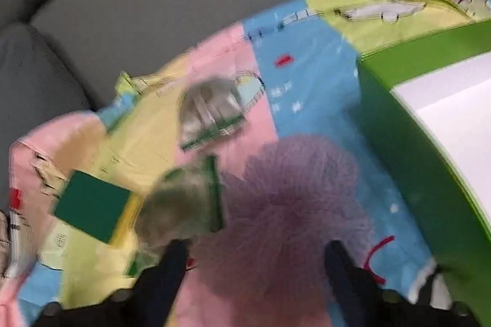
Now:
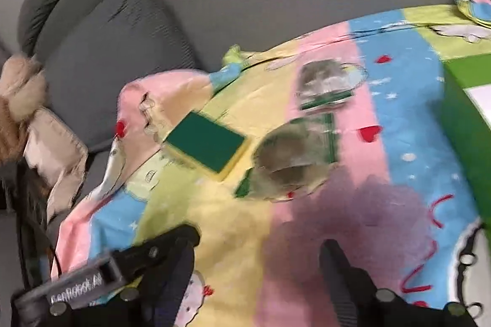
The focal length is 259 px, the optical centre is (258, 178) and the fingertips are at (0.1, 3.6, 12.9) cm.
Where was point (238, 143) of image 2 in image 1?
[125, 201]
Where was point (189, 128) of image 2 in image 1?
[75, 192]
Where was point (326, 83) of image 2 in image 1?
[212, 111]
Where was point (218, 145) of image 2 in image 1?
[105, 207]
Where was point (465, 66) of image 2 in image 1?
[387, 59]
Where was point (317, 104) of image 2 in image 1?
[203, 139]
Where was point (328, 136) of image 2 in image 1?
[211, 190]
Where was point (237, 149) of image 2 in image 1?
[125, 208]
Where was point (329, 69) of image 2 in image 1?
[213, 91]
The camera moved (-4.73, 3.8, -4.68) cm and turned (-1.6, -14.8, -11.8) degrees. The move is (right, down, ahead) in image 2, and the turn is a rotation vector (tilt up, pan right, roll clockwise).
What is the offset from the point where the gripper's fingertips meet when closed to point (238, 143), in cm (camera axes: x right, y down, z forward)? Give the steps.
In image 1: (125, 201)
Lens distortion: too large to triangulate
Depth ~ 31.7 cm
Right of the camera = (x - centre x) * depth / focal length = (238 - 258) * 31.7 / 259 = -2.4 cm
Down from the camera = (y - centre y) * depth / focal length = (143 - 178) * 31.7 / 259 = -4.3 cm
From the fingertips = (right, down, depth) - fingertips = (-2.4, -4.3, 31.7) - (0.1, 3.6, 12.9) = (-2.5, -7.9, 18.8) cm
Is that point where the fingertips would close? no
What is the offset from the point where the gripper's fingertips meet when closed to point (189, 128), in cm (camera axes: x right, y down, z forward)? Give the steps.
In image 1: (75, 192)
Lens distortion: too large to triangulate
Depth ~ 32.6 cm
Right of the camera ~ -9.0 cm
Down from the camera ~ -6.5 cm
From the fingertips = (right, down, depth) - fingertips = (-9.0, -6.5, 32.6) - (0.1, 3.6, 12.9) = (-9.1, -10.1, 19.7) cm
Is that point where the fingertips would close? no
